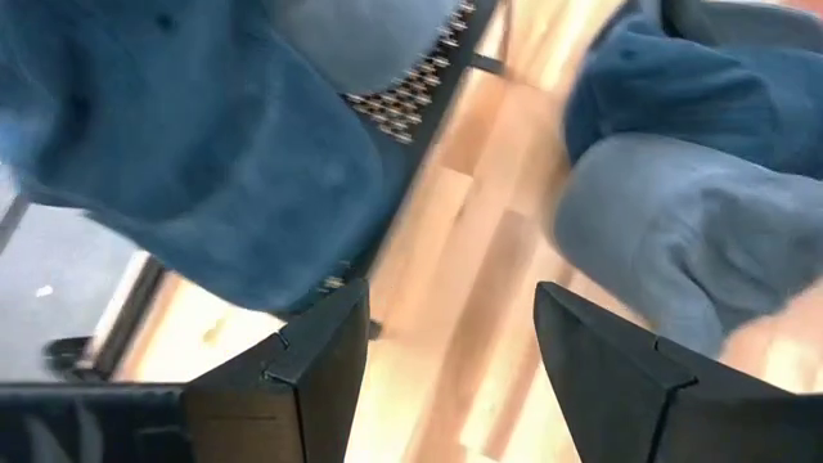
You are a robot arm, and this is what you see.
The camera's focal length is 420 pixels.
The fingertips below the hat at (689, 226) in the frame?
Yes.

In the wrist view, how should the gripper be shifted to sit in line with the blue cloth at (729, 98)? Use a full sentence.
Getting the TCP in line with the blue cloth at (729, 98) takes 25.8 cm to the right and 4.5 cm up.

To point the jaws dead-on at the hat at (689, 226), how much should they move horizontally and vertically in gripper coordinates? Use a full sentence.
The alignment correction needed for the hat at (689, 226) in the gripper's frame is 21.2 cm to the right and 5.2 cm down.

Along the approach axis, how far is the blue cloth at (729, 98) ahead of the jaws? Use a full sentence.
In the pointing direction, the distance still to close between the jaws and the blue cloth at (729, 98) is 27.4 cm.

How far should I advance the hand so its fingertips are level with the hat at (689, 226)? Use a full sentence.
The hat at (689, 226) lies ahead of the gripper tips, along the gripper axis, by 22.0 cm.

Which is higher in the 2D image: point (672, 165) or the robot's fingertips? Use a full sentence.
Point (672, 165) is higher in the 2D image.

